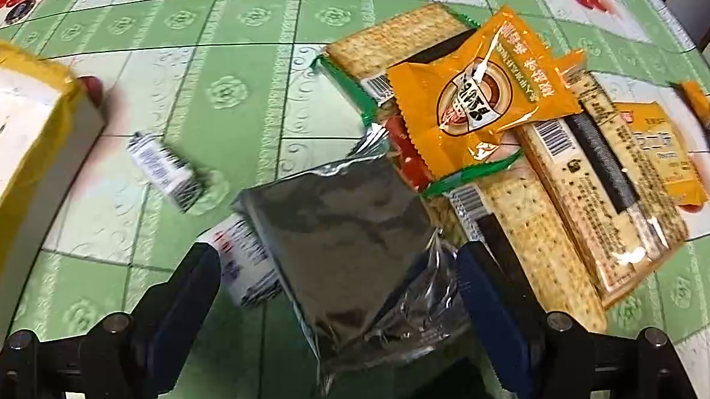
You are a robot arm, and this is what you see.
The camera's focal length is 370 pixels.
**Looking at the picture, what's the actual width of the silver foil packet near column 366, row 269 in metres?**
About 0.055 metres, judging by the image.

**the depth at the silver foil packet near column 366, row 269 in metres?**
It's about 0.116 metres away.

